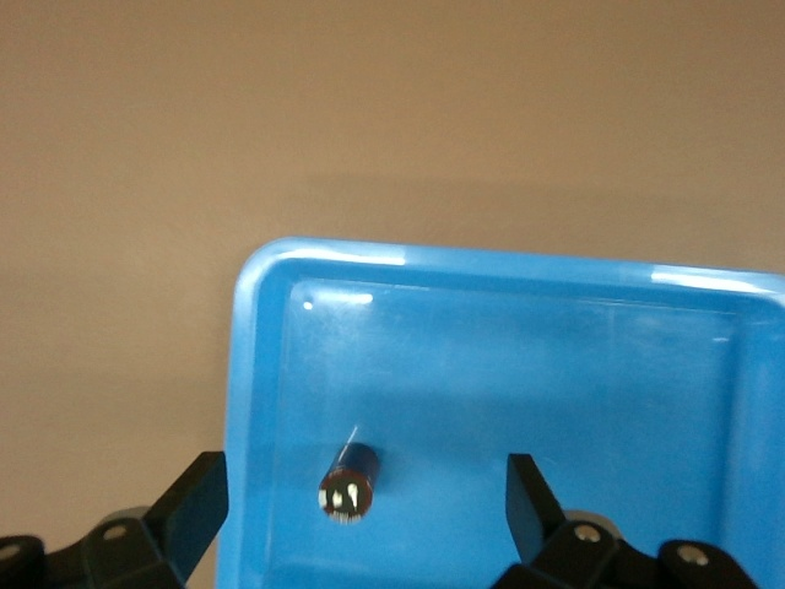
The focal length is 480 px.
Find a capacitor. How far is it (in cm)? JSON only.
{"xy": [350, 479], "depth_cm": 25.0}
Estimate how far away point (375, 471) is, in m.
0.28
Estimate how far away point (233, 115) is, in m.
0.30
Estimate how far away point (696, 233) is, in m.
0.28
